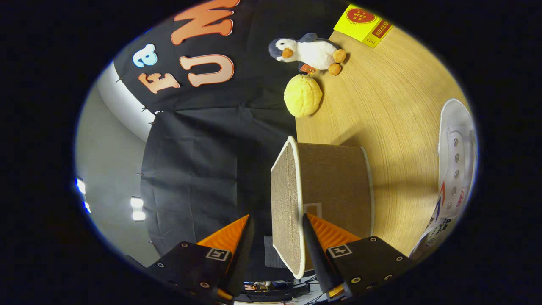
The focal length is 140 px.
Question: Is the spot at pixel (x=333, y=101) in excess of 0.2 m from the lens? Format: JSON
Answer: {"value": true}

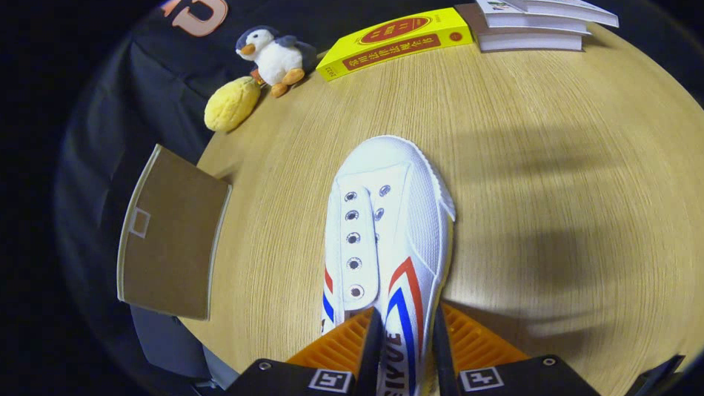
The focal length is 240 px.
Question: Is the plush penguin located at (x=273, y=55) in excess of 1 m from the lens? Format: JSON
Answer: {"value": false}

